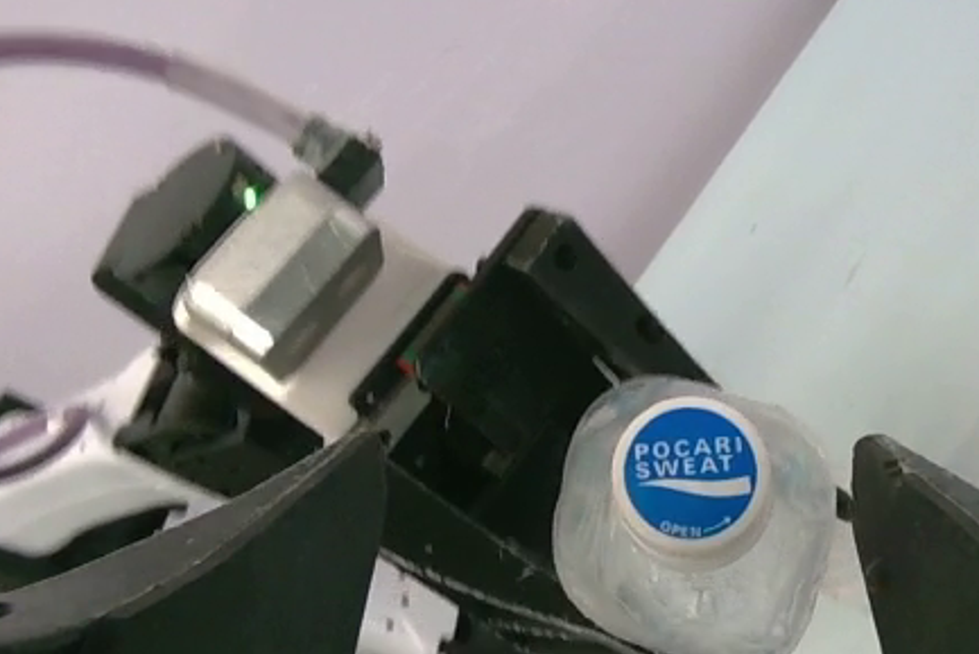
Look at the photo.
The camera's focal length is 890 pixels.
Q: What's the straight distance from the bottle at <695, 526> over to the white cap at <690, 460>? Answer in centimeters. Roughly is fine.
A: 1
Q: Determine whether the white cap is wider than 5 cm. (yes/no)
A: No.
Q: Give me the depth of the bottle. Answer in centimeters. Roughly is fine.
A: 16
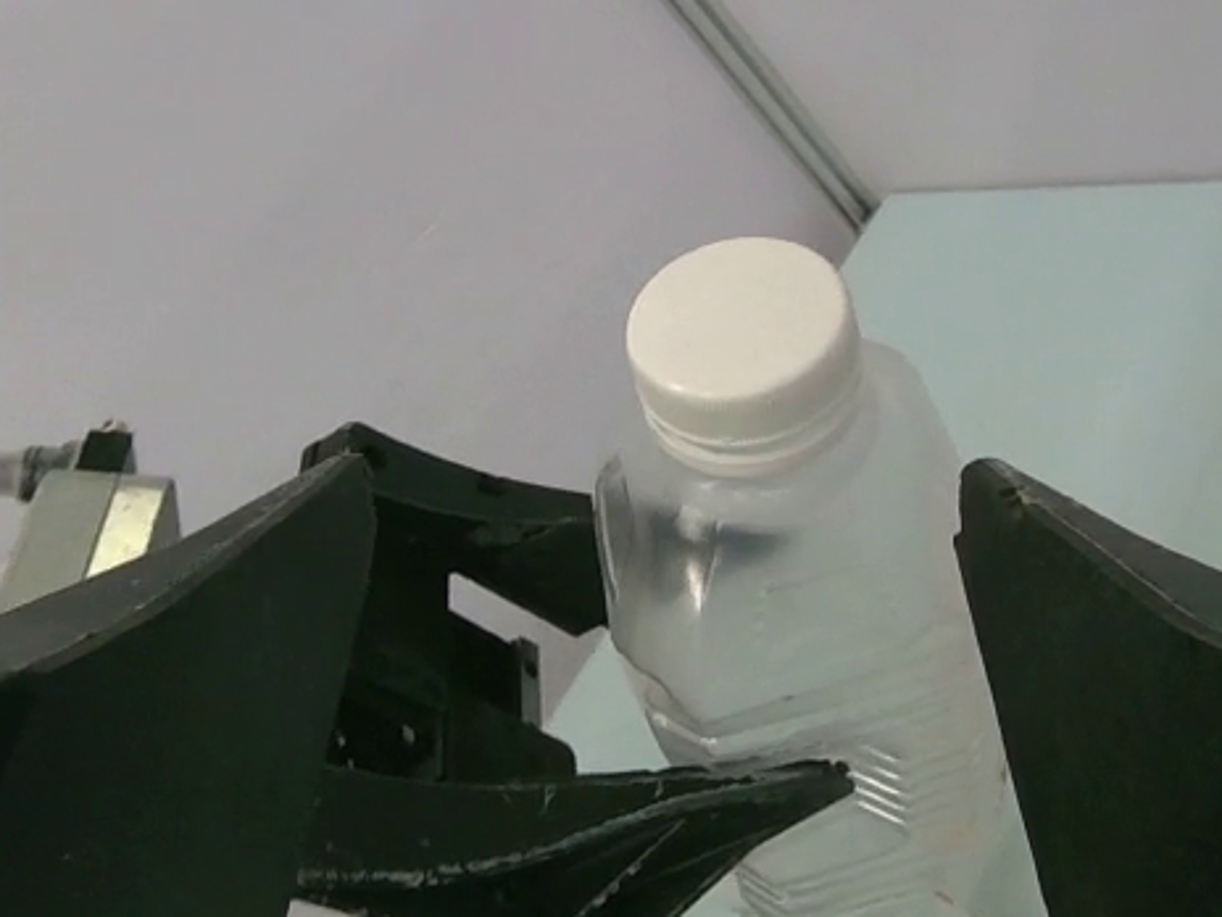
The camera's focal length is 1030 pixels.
Q: What's the straight distance from the white cap at <743, 330> over to the bottle at <778, 491>? Answer in centimeters. Roughly is fine.
A: 3
Q: Give me the depth of the white cap. Answer in centimeters. Roughly is fine.
A: 18
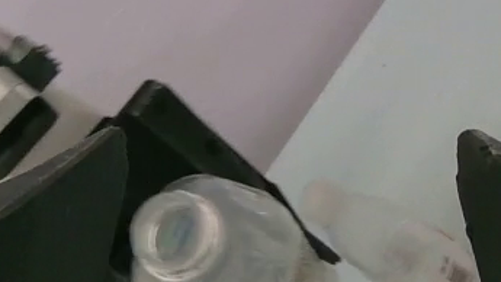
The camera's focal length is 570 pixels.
Q: What's the straight distance from the bottle at <228, 276> over to the white cap at <323, 196>? Answer in centimeters. Roughly is fine.
A: 23
Q: Give me the depth of the white cap at <323, 196>. Answer in centimeters. Roughly is fine.
A: 43
